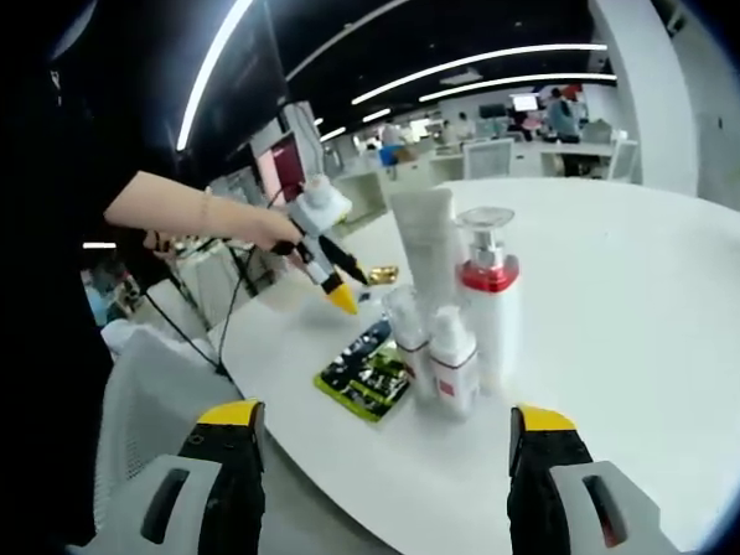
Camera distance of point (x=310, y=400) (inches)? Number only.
10.9
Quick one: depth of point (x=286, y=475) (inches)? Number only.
8.1
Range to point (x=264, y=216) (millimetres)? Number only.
355
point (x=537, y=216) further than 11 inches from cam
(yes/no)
yes
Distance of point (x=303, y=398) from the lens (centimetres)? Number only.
28.2
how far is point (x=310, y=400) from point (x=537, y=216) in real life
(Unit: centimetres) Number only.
62.0
